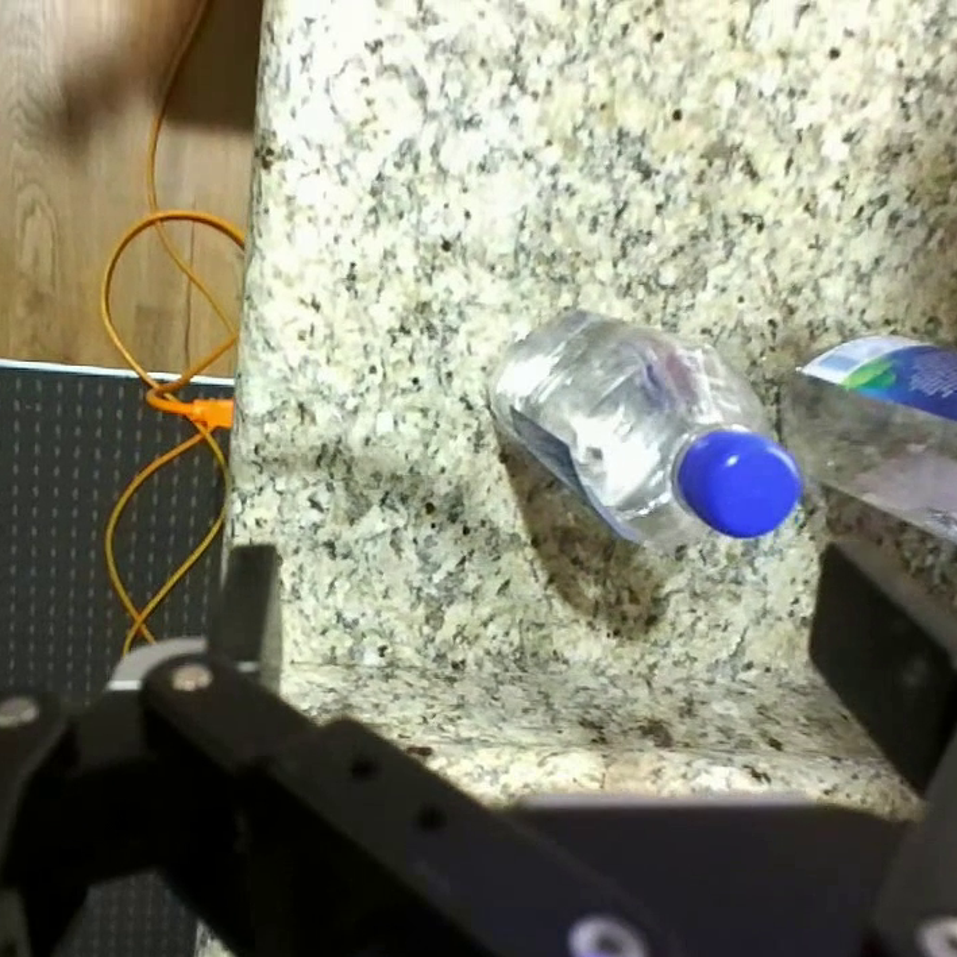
<question>Would carrying the granite counter-top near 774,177 to the cap near 737,477 move it farther from the camera or closer to the camera?
Options: farther | closer</question>
<answer>closer</answer>
<question>Take the granite counter-top as the reference point: in the frame, is the cap near 737,477 up or down from it?
Options: up | down</question>
<answer>down</answer>
<question>Is the width of the cap near 737,477 over 60 millimeters?
Options: Yes | No</question>
<answer>No</answer>
